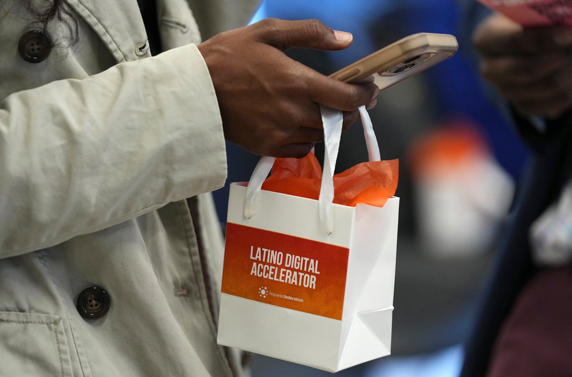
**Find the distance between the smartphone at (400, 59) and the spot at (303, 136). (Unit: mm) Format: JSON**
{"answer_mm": 103}

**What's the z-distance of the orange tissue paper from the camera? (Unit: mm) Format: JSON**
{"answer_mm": 525}

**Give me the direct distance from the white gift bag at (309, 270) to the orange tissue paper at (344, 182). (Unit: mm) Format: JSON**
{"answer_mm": 86}

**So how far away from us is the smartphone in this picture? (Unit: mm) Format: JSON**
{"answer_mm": 460}

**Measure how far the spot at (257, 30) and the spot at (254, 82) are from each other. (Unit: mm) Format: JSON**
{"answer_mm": 44}

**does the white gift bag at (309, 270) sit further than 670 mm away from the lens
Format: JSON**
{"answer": false}

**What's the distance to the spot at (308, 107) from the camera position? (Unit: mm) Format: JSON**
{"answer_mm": 483}

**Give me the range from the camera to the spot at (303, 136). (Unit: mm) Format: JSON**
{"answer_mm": 505}

